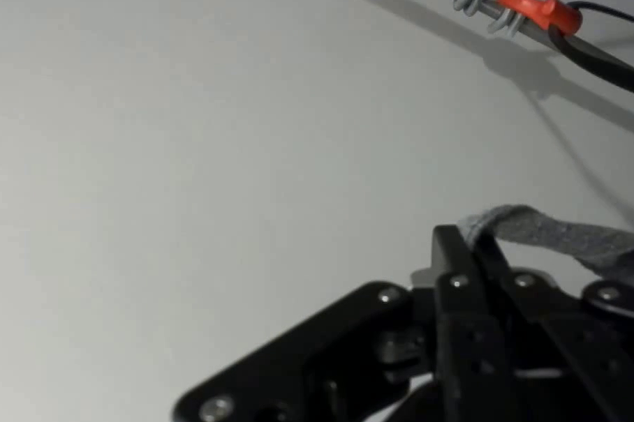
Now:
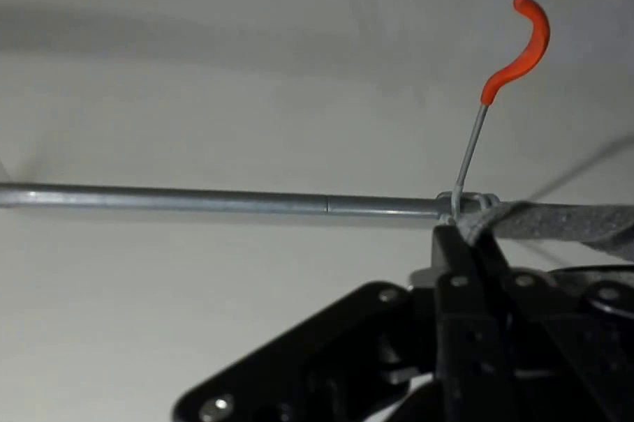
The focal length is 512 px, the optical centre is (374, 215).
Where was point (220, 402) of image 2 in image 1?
on the gripper
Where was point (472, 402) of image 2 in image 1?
on the gripper
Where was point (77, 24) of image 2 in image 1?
out of view
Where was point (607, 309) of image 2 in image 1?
on the gripper
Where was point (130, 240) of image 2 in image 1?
out of view
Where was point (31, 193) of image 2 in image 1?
out of view
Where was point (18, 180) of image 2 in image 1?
out of view
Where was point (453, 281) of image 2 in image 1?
on the gripper
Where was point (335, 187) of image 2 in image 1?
out of view
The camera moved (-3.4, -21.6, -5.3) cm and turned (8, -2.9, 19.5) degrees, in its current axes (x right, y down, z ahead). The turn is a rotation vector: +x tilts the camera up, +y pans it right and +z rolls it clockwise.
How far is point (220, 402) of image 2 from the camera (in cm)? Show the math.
Same point in image 1: it moves with the camera, so can't triangulate
Estimated depth ≈ 8.7 cm
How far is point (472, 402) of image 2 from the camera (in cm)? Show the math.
Same point in image 1: it moves with the camera, so can't triangulate
Estimated depth ≈ 7.8 cm
